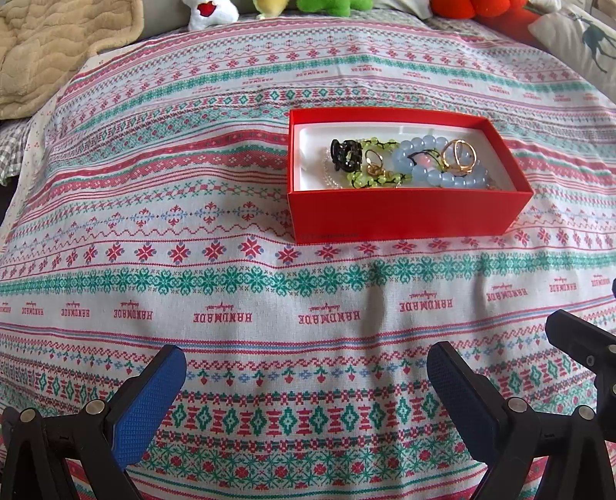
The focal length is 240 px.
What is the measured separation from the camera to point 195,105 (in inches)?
10.98

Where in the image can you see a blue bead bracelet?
(423, 169)

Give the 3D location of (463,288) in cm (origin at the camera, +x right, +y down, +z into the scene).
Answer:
(11.7, 2.3, 18.8)

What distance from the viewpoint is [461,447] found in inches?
5.18

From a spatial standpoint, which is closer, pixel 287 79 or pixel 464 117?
pixel 464 117

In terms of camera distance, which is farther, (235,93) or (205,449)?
(235,93)

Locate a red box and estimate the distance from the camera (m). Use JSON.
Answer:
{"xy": [404, 215], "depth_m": 0.188}

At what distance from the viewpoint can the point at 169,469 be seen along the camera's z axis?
127mm

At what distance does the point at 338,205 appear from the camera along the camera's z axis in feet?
0.59

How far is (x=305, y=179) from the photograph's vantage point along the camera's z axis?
0.648 feet

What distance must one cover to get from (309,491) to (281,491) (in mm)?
16

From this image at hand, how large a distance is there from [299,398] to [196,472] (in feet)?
0.28

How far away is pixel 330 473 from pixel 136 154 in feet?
1.15

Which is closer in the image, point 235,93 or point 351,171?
point 351,171

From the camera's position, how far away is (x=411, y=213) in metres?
0.19

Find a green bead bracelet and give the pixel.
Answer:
(369,180)

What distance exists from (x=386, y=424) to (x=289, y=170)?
0.588ft

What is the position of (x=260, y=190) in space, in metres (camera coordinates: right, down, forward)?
(-0.042, -0.059, 0.240)

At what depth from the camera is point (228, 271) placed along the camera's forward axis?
0.638ft

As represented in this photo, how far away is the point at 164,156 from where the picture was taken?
9.99 inches
